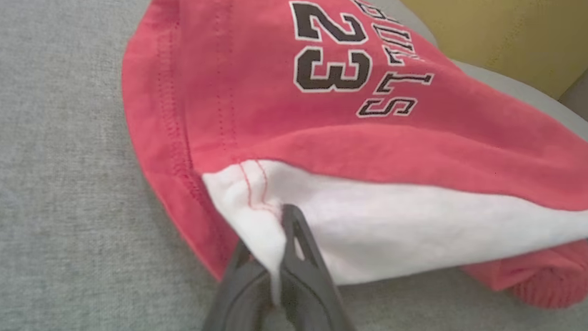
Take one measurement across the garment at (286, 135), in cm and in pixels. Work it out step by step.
Physical size ≈ 19.8 cm
Endpoints: (123, 72), (583, 252)
Size in the image = √((583 − 123)² + (252 − 72)²) = 494 px
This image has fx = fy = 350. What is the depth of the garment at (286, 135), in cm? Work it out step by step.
Distance = focal length × physical size / size in the image = 350 × 19.8 / 494 = 14.0 cm
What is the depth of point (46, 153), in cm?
12.0
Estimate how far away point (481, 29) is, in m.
0.66
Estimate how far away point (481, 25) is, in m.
0.66
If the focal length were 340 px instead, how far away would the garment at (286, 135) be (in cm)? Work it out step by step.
Distance = focal length × physical size / size in the image = 340 × 19.8 / 494 = 13.6 cm
